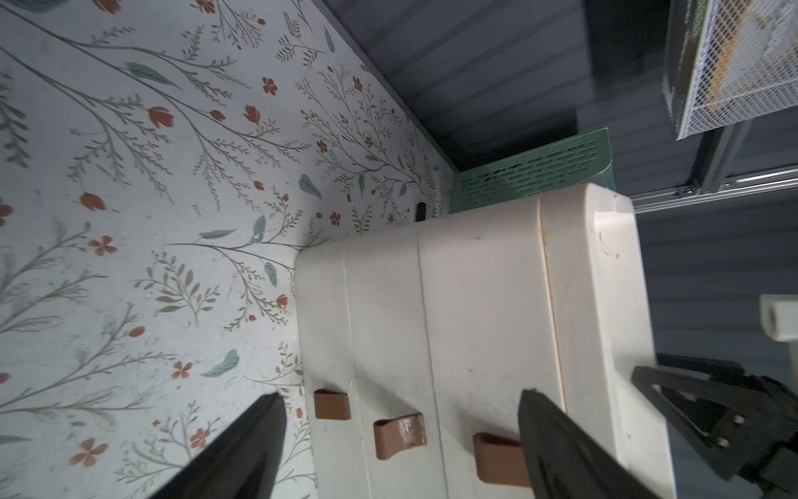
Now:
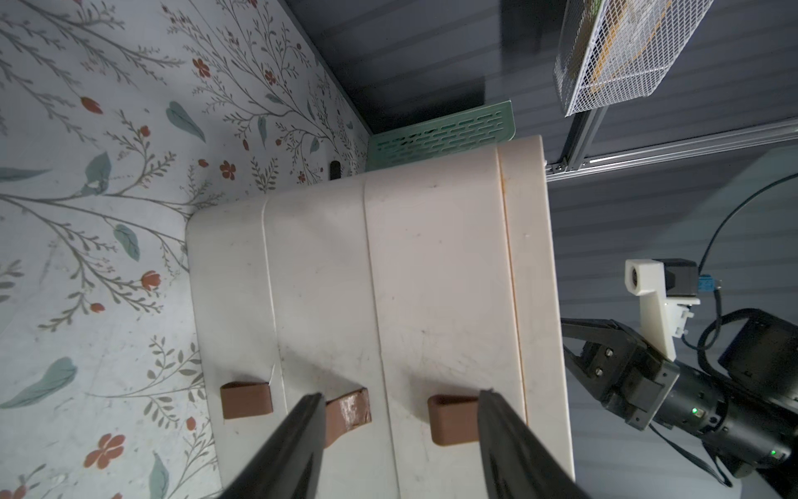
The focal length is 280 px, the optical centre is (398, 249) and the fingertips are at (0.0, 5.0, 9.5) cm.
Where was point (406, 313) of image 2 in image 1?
[457, 350]
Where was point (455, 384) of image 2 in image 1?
[500, 426]
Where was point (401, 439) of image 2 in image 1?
[451, 467]
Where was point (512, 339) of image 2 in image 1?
[557, 390]
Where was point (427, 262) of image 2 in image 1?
[475, 308]
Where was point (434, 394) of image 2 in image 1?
[480, 431]
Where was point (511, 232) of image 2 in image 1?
[553, 284]
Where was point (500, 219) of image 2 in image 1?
[541, 271]
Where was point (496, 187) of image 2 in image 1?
[536, 240]
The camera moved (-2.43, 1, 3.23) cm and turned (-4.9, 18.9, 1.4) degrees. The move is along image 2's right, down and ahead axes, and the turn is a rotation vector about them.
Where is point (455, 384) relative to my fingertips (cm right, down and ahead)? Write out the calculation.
In image 1: (500, 426)
Lens distortion: small
Corrected for the turn = (500, 426) rotated by (4.9, -18.9, -1.4) degrees = (405, 384)
Parallax in x = 405 - 455 = -50 px
Pixels from centre = 405 - 398 = 7 px
Depth = (focal length * move right - pixels from centre * move ahead) / parallax = (280 * (-2.43) - 7 * 3.23) / (-50) = (-680.4 - 22.61) / (-50) = -703.01 / (-50) = 14.1 cm
Right of the camera: about 2.9 cm
Down from the camera: about 6.4 cm
Offset = (right, down, depth) - fingertips = (2.9, 6.4, 14.1) - (0.0, 5.0, 9.5) = (2.9, 1.4, 4.6) cm
Between the fingers? no
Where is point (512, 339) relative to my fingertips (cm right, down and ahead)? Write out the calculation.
In image 1: (557, 390)
Lens distortion: small
Corrected for the turn = (557, 390) rotated by (4.9, -18.9, -1.4) degrees = (450, 345)
Parallax in x = 450 - 512 = -62 px
Pixels from centre = 450 - 398 = 52 px
Depth = (focal length * move right - pixels from centre * move ahead) / parallax = (280 * (-2.43) - 52 * 3.23) / (-62) = (-680.4 - 167.96) / (-62) = -848.36 / (-62) = 13.7 cm
Right of the camera: about 5.6 cm
Down from the camera: about 4.1 cm
Offset = (right, down, depth) - fingertips = (5.6, 4.1, 13.7) - (0.0, 5.0, 9.5) = (5.6, -0.9, 4.2) cm
Between the fingers? no
